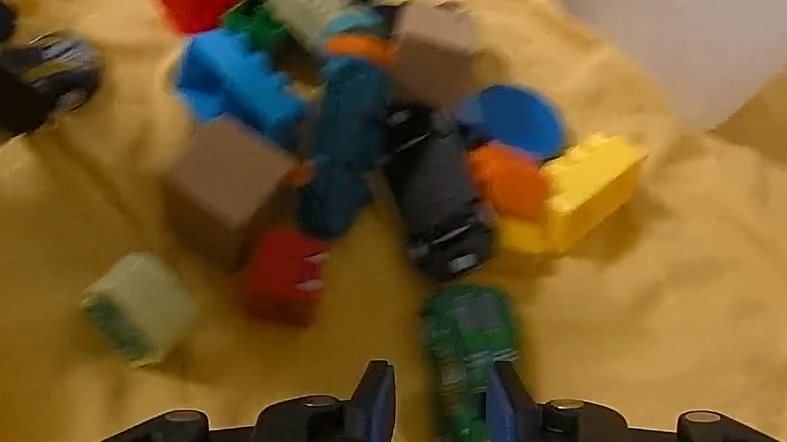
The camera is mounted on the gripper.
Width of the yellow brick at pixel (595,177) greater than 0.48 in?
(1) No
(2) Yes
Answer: (2) Yes
